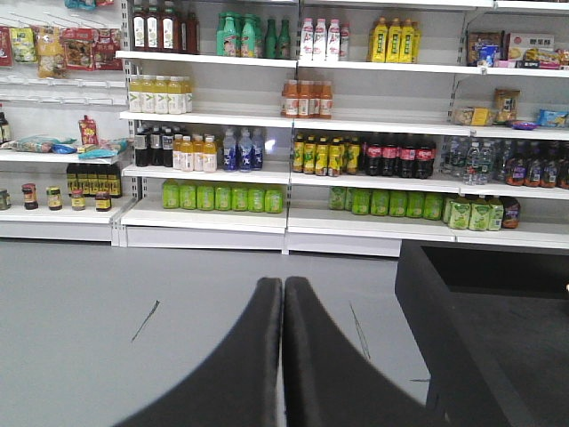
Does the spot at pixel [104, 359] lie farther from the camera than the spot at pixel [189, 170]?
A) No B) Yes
A) No

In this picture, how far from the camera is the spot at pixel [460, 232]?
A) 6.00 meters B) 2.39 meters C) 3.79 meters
B) 2.39 meters

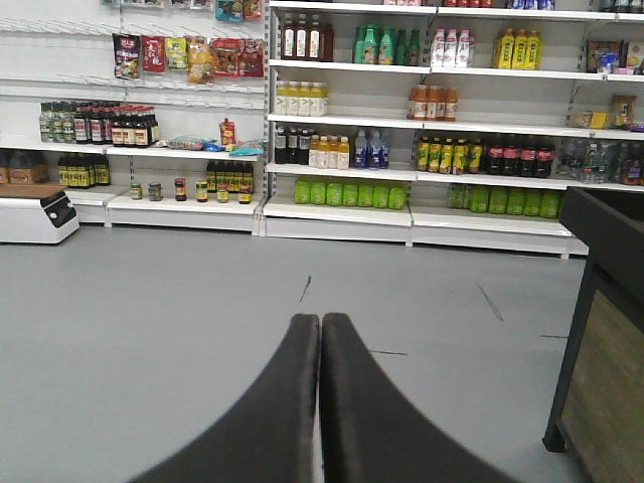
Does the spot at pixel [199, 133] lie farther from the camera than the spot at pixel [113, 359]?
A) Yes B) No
A) Yes

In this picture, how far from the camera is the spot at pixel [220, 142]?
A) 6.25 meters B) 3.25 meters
B) 3.25 meters

